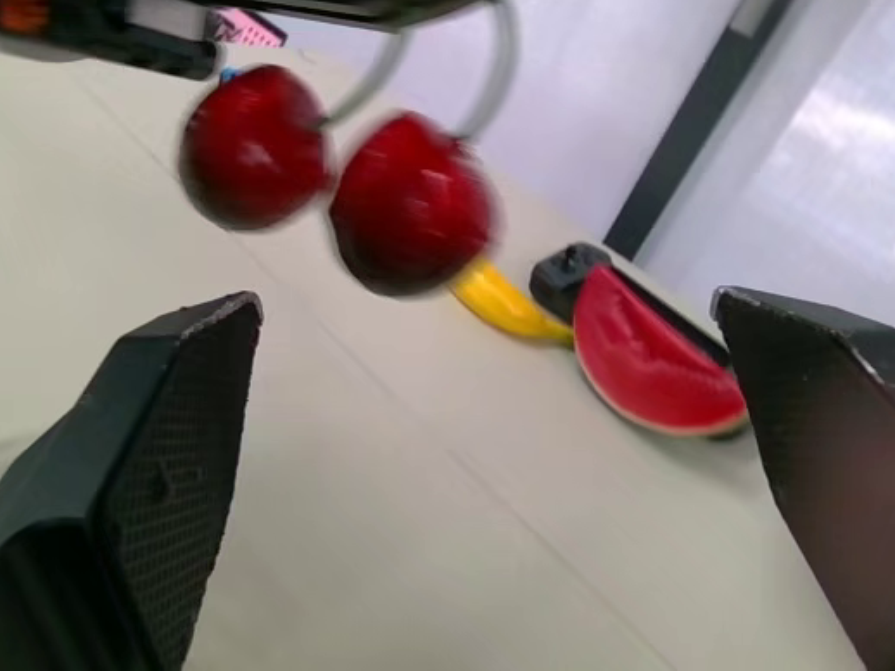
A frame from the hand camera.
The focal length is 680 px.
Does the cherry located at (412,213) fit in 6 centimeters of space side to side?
Yes.
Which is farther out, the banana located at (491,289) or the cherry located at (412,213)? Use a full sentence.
Measured from the camera, the farther of the banana located at (491,289) and the cherry located at (412,213) is the banana.
